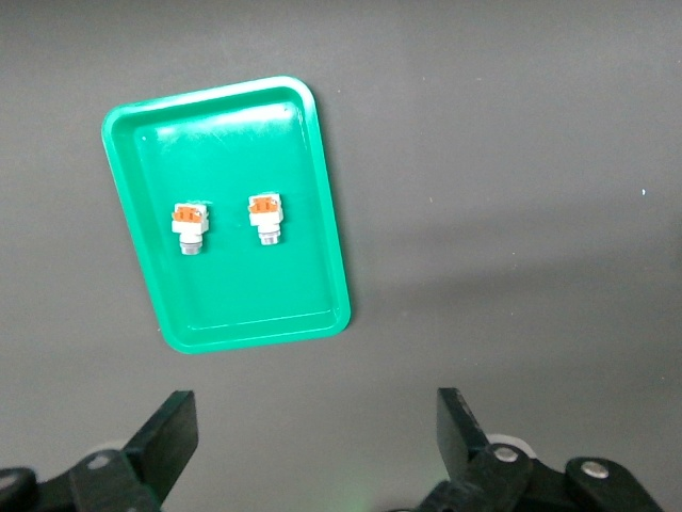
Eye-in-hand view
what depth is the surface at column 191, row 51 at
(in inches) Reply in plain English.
The distance between the lens and the surface at column 191, row 51 is 19.4 in.

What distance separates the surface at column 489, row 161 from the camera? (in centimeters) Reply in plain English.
The surface at column 489, row 161 is at a depth of 51.3 cm.

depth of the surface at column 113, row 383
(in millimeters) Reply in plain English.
From the lens, the surface at column 113, row 383 is about 629 mm away.

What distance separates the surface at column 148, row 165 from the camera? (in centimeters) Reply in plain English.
Along the camera's viewing axis, the surface at column 148, row 165 is 53.3 cm out.

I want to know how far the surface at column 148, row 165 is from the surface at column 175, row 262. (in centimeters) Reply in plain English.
Measured in 3D, the distance from the surface at column 148, row 165 to the surface at column 175, row 262 is 13.2 cm.

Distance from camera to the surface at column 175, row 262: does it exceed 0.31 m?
Yes.

